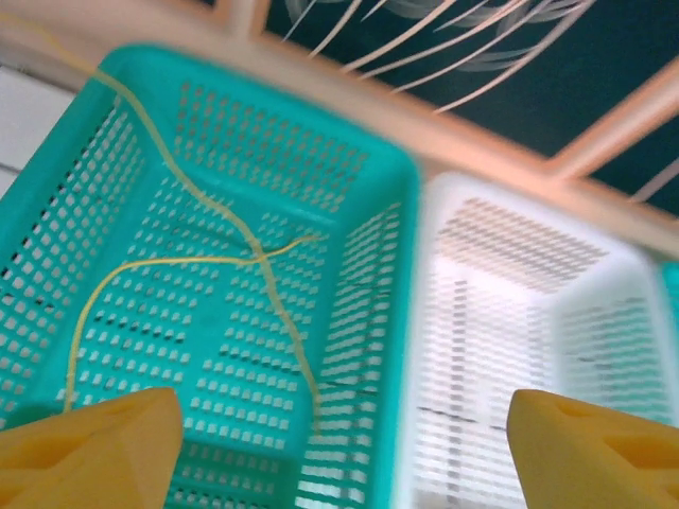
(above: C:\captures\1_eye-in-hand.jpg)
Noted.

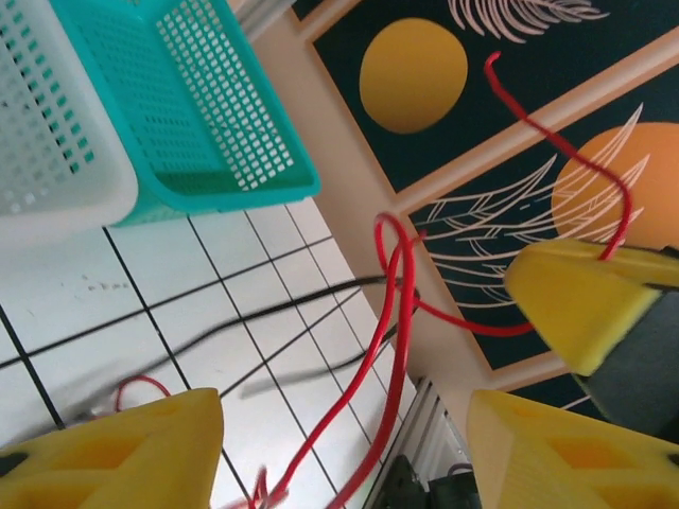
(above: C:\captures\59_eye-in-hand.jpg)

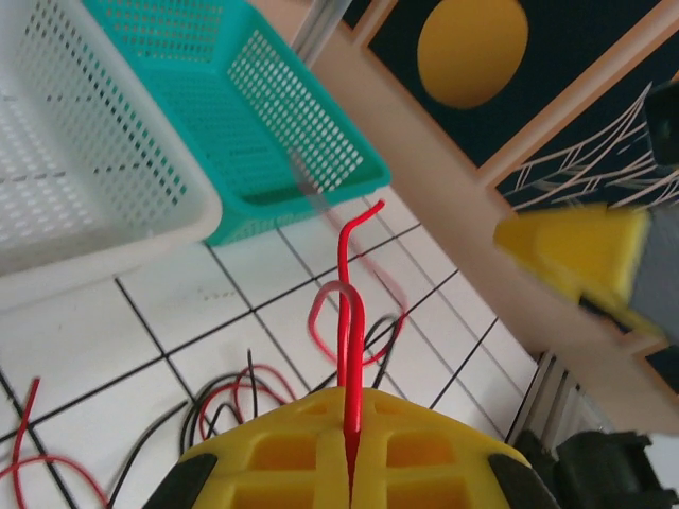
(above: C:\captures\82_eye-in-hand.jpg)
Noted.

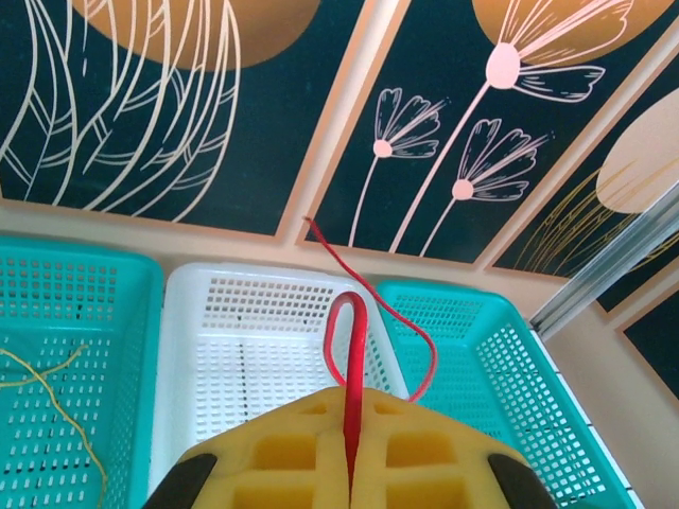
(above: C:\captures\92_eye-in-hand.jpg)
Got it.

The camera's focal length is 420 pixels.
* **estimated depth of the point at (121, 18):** 35.9 cm
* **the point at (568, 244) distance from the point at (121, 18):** 72.7 cm
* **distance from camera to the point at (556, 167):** 59.5 cm
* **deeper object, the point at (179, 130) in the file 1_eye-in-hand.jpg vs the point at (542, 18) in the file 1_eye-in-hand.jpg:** The point at (179, 130) in the file 1_eye-in-hand.jpg
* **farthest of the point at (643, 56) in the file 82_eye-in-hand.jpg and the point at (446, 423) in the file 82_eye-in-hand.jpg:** The point at (643, 56) in the file 82_eye-in-hand.jpg
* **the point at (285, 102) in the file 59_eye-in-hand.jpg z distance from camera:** 78.0 cm
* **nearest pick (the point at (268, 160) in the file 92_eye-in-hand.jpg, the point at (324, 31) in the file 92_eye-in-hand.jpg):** The point at (324, 31) in the file 92_eye-in-hand.jpg
